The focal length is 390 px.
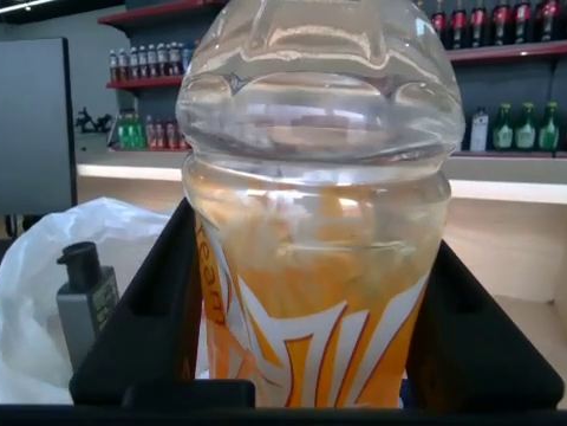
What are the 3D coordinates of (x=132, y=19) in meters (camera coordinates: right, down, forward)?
(-0.841, -1.076, 2.102)

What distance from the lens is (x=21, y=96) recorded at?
65.2 cm

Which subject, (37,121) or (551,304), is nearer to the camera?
(551,304)

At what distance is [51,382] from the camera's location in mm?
380

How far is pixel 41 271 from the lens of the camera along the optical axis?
438 mm

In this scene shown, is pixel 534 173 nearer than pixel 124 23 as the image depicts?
Yes

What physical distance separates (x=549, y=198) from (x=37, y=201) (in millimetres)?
757

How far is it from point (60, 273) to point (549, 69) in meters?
2.03

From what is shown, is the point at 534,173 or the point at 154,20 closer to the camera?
the point at 534,173

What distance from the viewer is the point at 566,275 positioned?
490mm

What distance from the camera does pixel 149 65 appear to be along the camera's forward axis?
2.14 meters

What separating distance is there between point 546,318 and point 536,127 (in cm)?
156.3

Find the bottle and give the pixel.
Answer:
(314, 237)

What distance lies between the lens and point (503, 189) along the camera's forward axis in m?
0.41

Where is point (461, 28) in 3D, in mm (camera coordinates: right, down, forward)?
(739, -768, 1644)

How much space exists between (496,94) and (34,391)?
205.0 cm

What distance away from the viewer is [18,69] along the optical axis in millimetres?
641

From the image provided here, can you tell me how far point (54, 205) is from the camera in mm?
663
